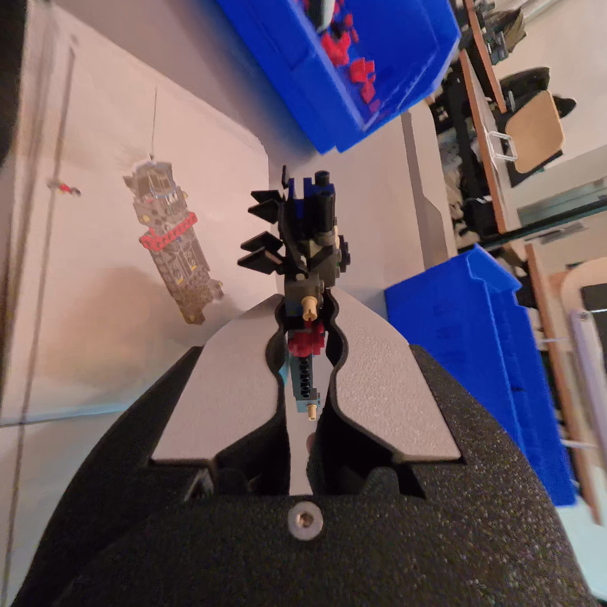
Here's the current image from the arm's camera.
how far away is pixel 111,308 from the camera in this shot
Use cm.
13.4
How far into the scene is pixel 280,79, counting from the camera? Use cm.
24.1
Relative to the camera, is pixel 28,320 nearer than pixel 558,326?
Yes.
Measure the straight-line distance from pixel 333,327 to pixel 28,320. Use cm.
11.4
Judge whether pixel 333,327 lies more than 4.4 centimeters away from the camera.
Yes.
